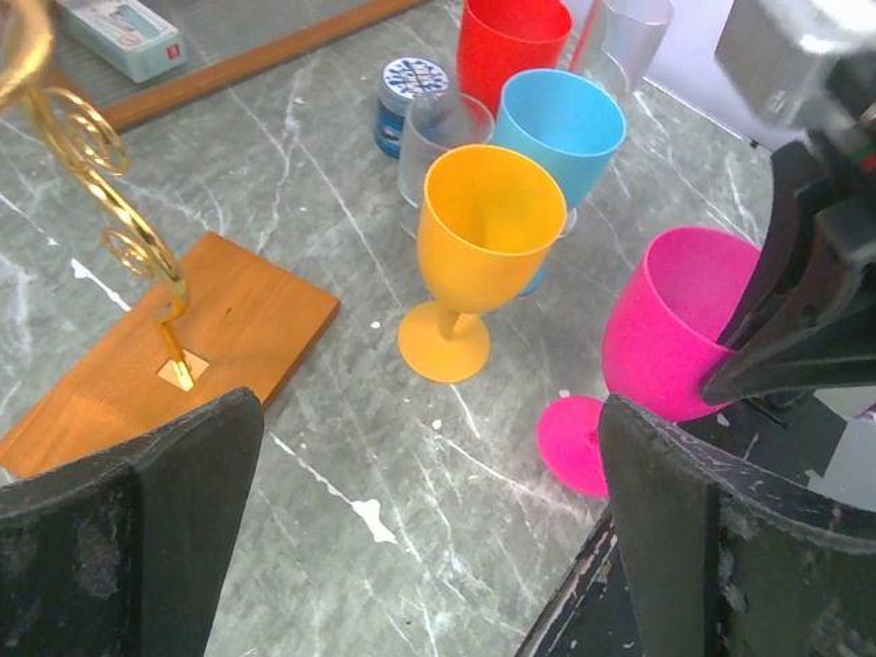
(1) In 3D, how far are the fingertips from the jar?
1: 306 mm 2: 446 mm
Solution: 2
